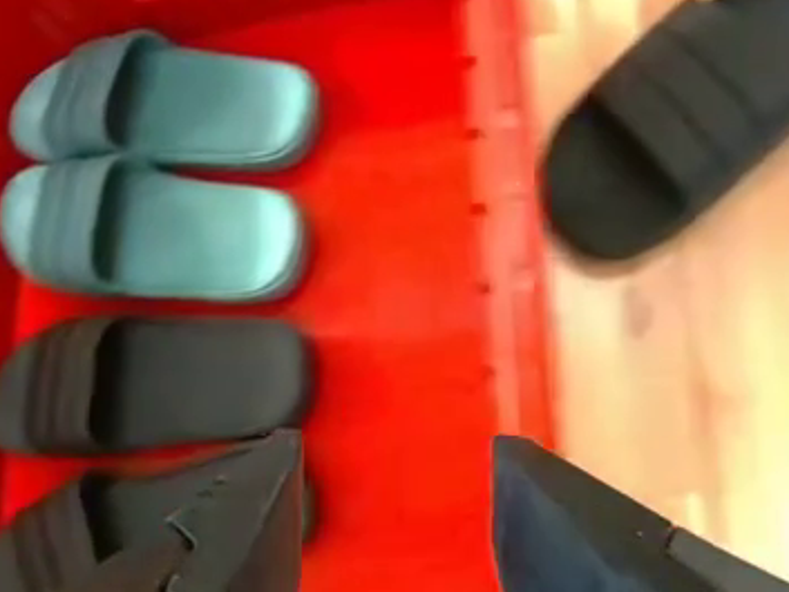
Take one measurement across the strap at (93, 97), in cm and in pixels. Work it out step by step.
Real size ≈ 9.6 cm
Edge pixels: (69, 152), (123, 34)
Size in pixels = √((123 − 69)² + (152 − 34)²) = 130 px
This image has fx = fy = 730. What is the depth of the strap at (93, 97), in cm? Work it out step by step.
Depth = focal length × real size ÷ size in pixels = 730 × 9.6 ÷ 130 = 53.9 cm
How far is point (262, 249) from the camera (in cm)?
48.1
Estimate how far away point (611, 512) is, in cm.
7.6
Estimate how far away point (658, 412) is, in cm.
41.7
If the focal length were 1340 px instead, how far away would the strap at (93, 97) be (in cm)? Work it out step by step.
Depth = focal length × real size ÷ size in pixels = 1340 × 9.6 ÷ 130 = 99.0 cm
